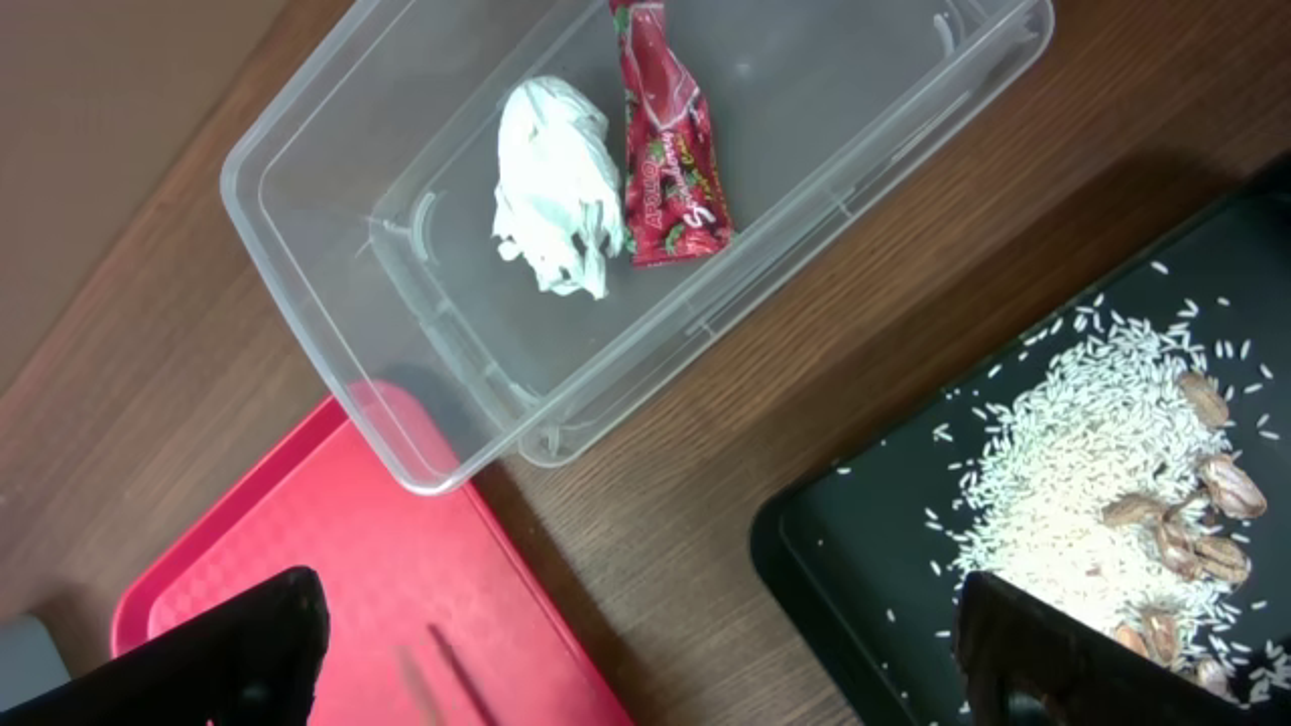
Is the white tissue too wide to go between the gripper's fingers at their full opening of 10 cm? True or false?
False.
The red wrapper won't move. To reach it, does the black tray at pixel column 844, row 543 go up or down in the image?
Up.
From the camera's view, to reach the white tissue, which way must the black tray at pixel column 844, row 543 travel horizontally?
Left.
For moving the black tray at pixel column 844, row 543 to the white tissue, state the direction in the image: up or down.
Up.
